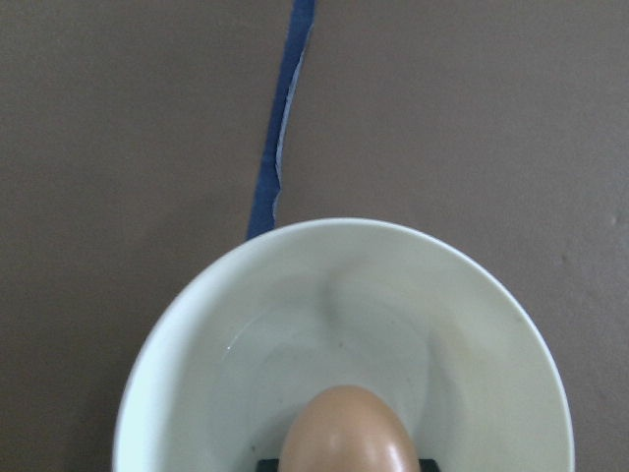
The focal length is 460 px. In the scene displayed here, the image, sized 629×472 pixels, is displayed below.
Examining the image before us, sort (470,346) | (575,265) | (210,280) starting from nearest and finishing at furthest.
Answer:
1. (210,280)
2. (470,346)
3. (575,265)

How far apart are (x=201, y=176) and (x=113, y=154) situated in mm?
36

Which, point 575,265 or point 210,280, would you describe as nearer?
point 210,280

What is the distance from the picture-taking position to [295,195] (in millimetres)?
181

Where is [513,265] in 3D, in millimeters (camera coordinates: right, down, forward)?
(79, 11, 182)

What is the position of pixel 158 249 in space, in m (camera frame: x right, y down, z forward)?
(-0.059, 0.004, 0.174)

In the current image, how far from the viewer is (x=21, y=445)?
158 millimetres

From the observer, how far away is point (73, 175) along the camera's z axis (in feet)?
0.580

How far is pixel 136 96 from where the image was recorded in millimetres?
184

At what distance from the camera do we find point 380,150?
0.187 m

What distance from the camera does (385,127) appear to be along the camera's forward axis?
0.622ft

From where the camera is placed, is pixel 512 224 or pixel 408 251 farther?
pixel 512 224

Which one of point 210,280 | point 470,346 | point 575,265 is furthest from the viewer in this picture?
point 575,265

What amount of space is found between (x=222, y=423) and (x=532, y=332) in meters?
0.107

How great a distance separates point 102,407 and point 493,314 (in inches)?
5.38

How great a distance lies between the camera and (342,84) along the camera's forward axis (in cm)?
19.2

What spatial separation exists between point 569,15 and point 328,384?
0.194 meters

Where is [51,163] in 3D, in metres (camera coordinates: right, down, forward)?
(-0.102, -0.029, 0.177)

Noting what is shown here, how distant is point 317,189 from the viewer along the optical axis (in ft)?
0.599

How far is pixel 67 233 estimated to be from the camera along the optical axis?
6.79 inches

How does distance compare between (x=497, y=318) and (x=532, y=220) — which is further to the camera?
(x=532, y=220)

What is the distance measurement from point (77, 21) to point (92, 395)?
150mm

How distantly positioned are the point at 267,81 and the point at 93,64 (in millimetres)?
71
